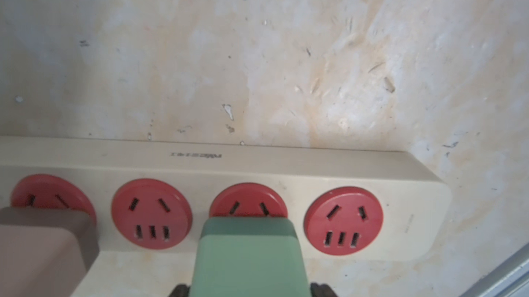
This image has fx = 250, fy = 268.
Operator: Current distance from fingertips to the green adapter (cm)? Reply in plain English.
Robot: It measures 1.6 cm.
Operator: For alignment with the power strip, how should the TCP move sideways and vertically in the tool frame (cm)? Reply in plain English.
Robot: You'd go 1.0 cm right and 3.2 cm up.
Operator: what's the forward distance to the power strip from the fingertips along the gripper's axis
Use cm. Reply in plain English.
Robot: 3.8 cm from the fingertips.
